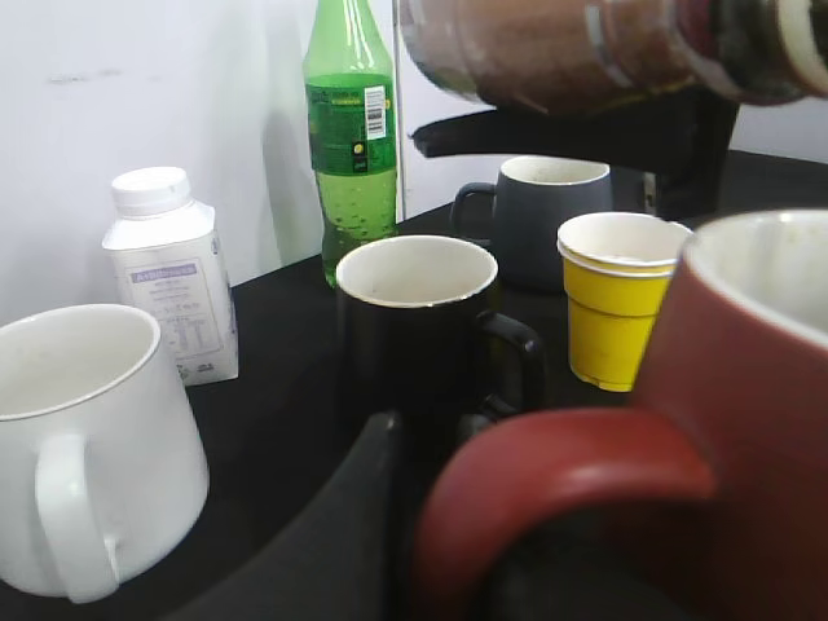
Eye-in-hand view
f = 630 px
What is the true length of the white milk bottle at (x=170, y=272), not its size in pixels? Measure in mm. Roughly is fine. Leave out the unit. 125
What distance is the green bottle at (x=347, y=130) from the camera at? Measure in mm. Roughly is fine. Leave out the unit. 422
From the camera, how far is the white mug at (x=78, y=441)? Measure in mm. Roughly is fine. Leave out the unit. 221
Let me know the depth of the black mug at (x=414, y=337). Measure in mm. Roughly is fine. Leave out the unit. 286
